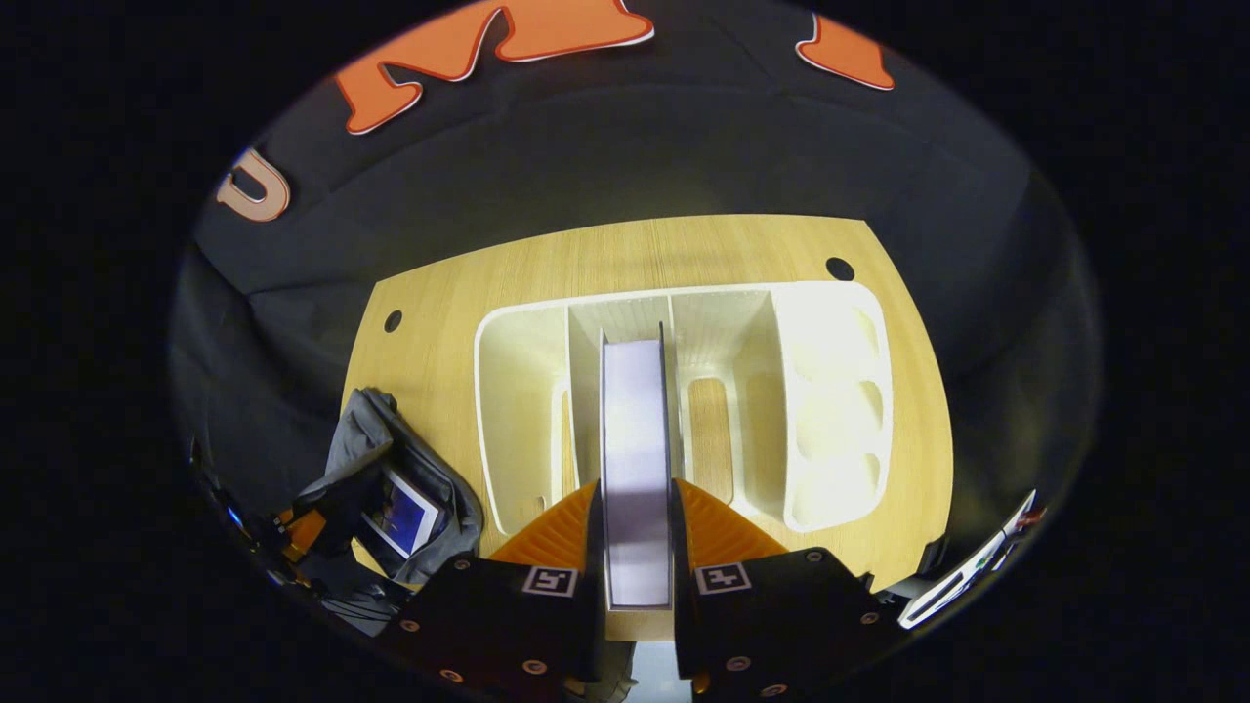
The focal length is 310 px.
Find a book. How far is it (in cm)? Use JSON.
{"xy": [634, 459], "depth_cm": 14.5}
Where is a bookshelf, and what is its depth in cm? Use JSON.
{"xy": [830, 392], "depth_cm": 21.0}
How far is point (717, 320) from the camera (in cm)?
26.8
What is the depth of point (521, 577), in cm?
6.2
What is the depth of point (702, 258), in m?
0.455
